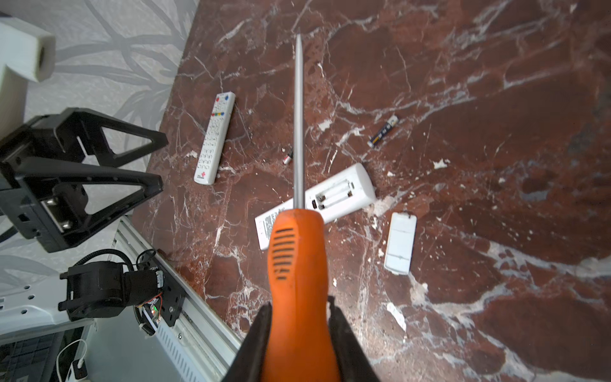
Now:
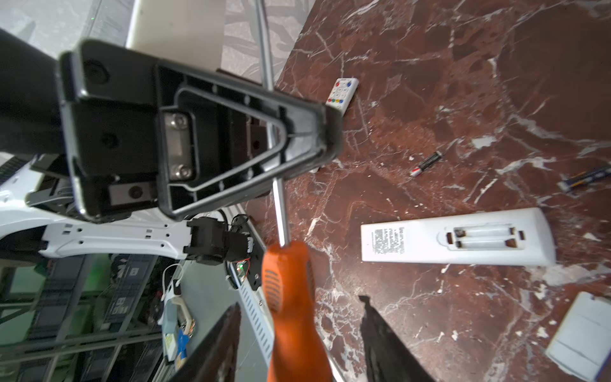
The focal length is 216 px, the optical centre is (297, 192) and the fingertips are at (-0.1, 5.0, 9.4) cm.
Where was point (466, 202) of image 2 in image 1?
[323, 173]
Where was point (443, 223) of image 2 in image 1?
[308, 194]
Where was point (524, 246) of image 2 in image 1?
[355, 192]
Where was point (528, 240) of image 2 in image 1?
[356, 187]
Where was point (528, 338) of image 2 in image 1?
[374, 261]
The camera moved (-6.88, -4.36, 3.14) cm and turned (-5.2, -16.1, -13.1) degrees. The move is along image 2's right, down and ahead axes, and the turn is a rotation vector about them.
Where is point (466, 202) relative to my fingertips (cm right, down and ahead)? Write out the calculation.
In image 1: (323, 173)
Lens distortion: small
Corrected for the turn = (323, 173) rotated by (5.2, 16.1, 13.1) degrees = (395, 165)
Disparity in x = 395 - 466 = -71 px
Pixels from centre = 395 - 297 = 98 px
Depth = (focal length * move right - pixels from centre * move ahead) / disparity = (216 * (-6.88) - 98 * 3.14) / (-71) = (-1486.08 - 307.72) / (-71) = -1793.8 / (-71) = 25.3 cm
Right of the camera = (x - centre x) * depth / focal length = (466 - 297) * 25.3 / 216 = 19.8 cm
Down from the camera = (y - centre y) * depth / focal length = (202 - 192) * 25.3 / 216 = 1.2 cm
From the fingertips = (right, down, depth) - fingertips = (19.8, 1.2, 25.3) - (-0.1, 5.0, 9.4) = (19.9, -3.8, 15.9) cm
If I closed now, would that point be between the fingertips? no
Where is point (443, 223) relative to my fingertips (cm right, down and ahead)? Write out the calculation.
In image 1: (308, 194)
Lens distortion: small
Corrected for the turn = (308, 194) rotated by (5.2, 16.1, 13.1) degrees = (373, 184)
Disparity in x = 373 - 443 = -70 px
Pixels from centre = 373 - 297 = 76 px
Depth = (focal length * move right - pixels from centre * move ahead) / disparity = (216 * (-6.88) - 76 * 3.14) / (-70) = (-1486.08 - 238.64) / (-70) = -1724.72 / (-70) = 24.6 cm
Right of the camera ≈ 16.7 cm
Down from the camera ≈ 3.4 cm
From the fingertips = (right, down, depth) - fingertips = (16.7, 3.4, 24.6) - (-0.1, 5.0, 9.4) = (16.8, -1.6, 15.2) cm
If I closed now, would that point be between the fingertips? no
